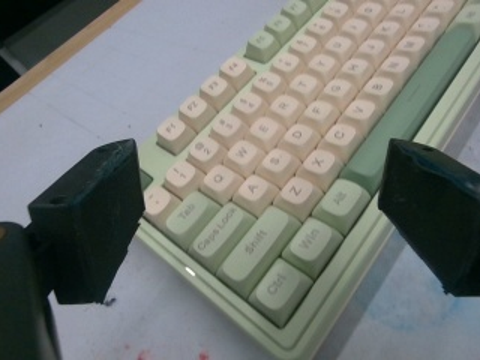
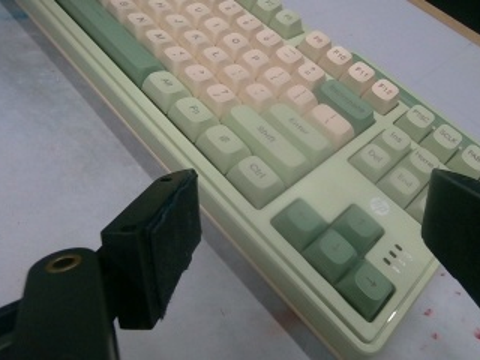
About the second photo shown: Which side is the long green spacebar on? Left
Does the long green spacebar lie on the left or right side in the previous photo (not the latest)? Right
